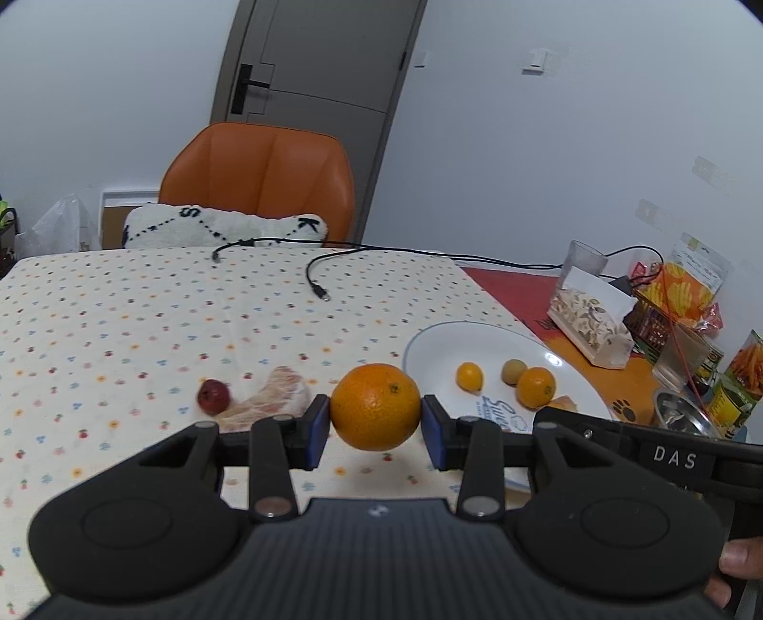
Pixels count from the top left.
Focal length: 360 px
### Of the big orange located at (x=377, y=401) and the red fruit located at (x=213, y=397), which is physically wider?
big orange

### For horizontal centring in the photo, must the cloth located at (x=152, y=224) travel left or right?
right

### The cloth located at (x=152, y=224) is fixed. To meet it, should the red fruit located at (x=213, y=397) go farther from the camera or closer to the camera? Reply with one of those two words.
farther

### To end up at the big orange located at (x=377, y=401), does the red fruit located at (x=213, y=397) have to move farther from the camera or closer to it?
closer

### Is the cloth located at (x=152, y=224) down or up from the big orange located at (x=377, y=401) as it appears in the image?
up

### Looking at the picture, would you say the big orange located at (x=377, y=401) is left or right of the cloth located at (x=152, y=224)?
right

